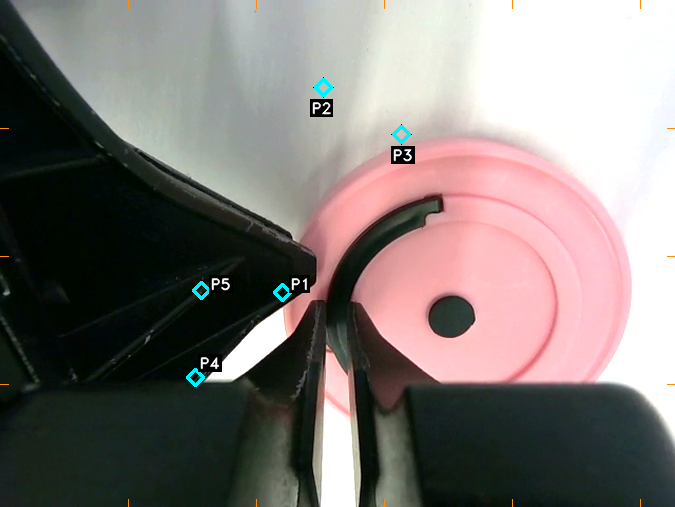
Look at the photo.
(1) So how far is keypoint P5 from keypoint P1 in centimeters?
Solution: approximately 3.2 cm
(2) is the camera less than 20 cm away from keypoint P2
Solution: yes
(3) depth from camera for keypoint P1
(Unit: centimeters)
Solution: approximately 13.0 cm
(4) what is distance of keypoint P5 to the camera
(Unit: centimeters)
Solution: approximately 10.3 cm
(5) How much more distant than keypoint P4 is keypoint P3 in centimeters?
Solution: approximately 3.7 cm
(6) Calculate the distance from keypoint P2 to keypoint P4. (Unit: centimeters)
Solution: approximately 10.0 cm
